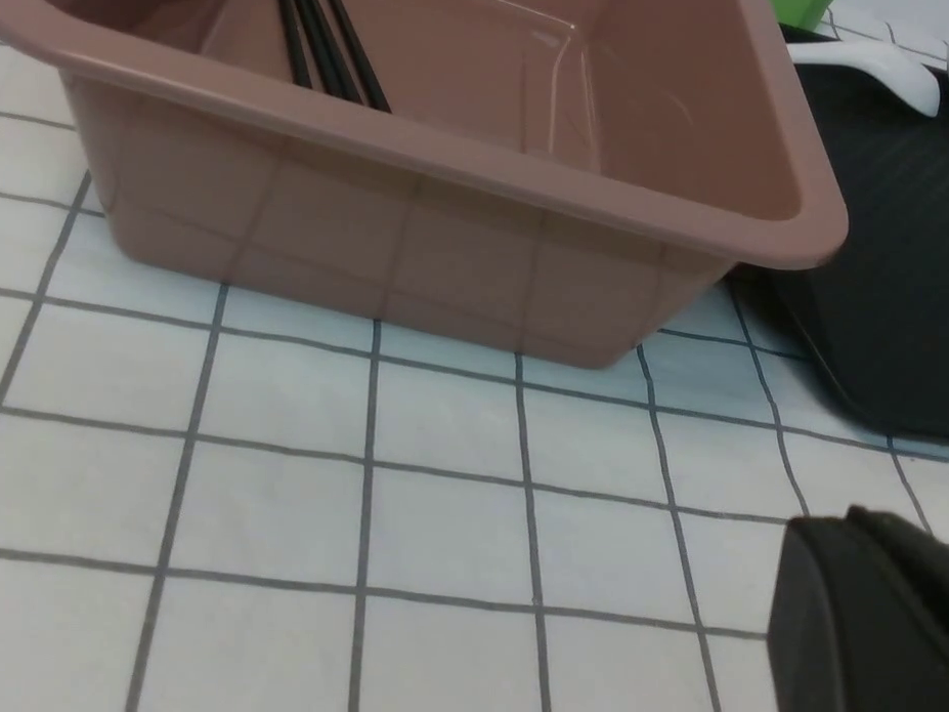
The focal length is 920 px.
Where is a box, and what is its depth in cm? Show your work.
Position in the image: (439, 251)
Edges: (89, 171), (832, 171)
Size in the image = 832 - 89 = 743 px
True size ≈ 20.6 cm
Distance = focal length * true size / size in the image = 920 * 20.6 / 743 = 25.5 cm
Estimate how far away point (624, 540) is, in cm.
26.7
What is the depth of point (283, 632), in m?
0.217
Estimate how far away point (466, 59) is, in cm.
42.0
